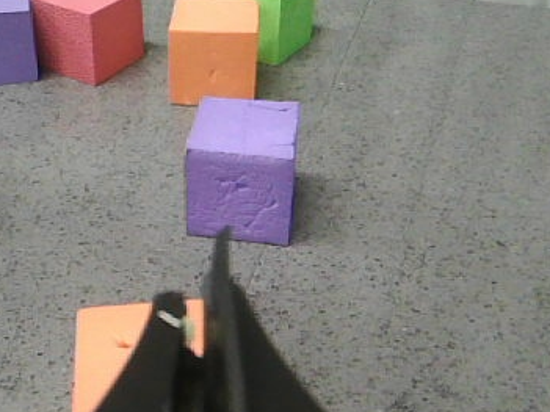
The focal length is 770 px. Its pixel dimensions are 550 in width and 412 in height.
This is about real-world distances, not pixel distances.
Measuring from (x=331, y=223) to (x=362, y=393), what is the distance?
12.0 centimetres

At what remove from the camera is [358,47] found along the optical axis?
0.645 metres

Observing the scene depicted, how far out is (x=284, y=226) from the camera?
0.430 metres

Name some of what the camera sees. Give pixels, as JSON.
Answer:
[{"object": "orange cube", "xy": [121, 361]}]

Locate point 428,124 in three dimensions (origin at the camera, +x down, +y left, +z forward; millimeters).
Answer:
(-57, -106, 552)

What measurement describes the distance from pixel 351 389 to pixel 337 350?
23mm

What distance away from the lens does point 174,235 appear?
0.440 meters

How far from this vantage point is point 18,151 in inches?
19.68

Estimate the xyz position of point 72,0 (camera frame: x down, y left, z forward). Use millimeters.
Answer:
(-153, 150, 555)

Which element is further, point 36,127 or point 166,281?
point 36,127

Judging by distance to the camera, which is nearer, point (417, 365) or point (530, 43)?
point (417, 365)

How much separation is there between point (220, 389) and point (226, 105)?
0.361 metres

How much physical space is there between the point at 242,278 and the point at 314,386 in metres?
0.076

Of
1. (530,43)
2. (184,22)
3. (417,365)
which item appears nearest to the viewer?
(417,365)

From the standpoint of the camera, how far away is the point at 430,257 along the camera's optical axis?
440 mm

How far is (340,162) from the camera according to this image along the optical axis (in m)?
0.509

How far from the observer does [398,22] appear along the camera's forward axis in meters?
0.689

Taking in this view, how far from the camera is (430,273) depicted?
43.1cm
